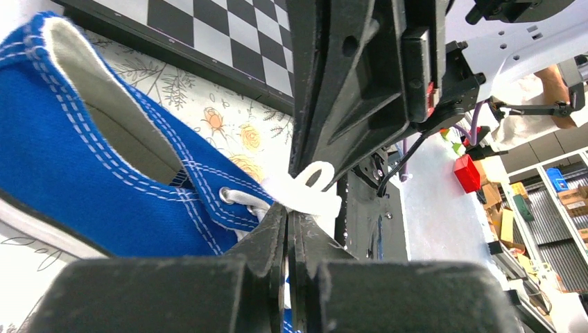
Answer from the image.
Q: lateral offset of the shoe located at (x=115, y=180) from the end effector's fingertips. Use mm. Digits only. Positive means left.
67

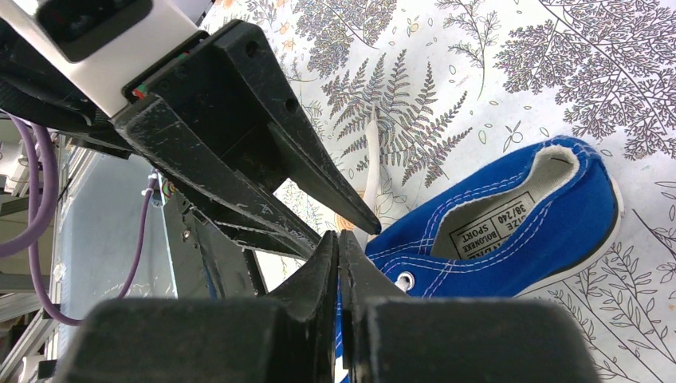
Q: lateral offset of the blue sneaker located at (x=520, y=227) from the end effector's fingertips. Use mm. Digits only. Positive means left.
-72

